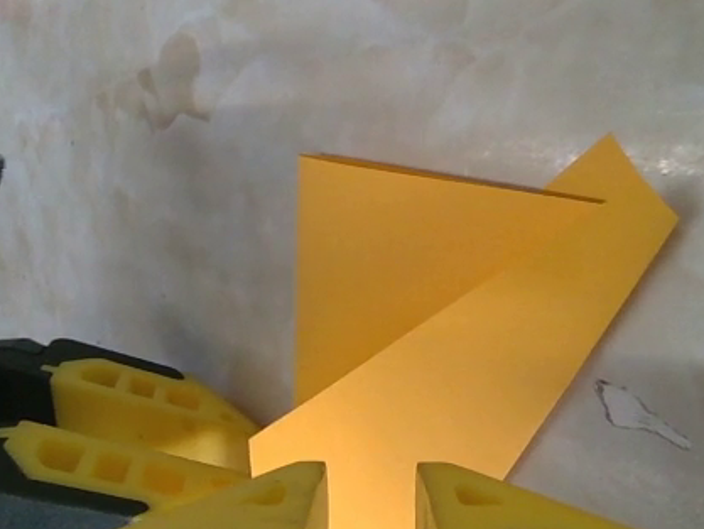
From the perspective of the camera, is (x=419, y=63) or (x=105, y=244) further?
(x=105, y=244)

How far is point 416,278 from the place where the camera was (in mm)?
135

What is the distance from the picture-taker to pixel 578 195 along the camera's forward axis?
0.11m

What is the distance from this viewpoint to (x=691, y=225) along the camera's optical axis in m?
0.10

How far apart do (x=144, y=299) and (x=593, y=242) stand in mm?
177

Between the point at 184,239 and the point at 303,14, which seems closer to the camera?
the point at 303,14

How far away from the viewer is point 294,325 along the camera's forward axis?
17.5cm

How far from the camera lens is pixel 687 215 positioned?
97 millimetres

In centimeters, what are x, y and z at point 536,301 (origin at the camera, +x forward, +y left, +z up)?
(11.4, -3.2, -0.6)

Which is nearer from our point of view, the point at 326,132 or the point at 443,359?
the point at 443,359

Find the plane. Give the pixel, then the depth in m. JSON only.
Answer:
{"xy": [453, 321], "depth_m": 0.125}

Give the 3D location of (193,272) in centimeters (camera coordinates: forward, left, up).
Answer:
(21.1, 5.0, -0.3)

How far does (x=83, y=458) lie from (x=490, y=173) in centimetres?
11.1

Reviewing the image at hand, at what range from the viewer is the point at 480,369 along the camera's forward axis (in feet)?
0.41

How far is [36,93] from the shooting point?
0.29m

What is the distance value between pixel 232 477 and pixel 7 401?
2.52 inches

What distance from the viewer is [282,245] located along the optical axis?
0.570 ft

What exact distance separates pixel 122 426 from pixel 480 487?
0.13 meters
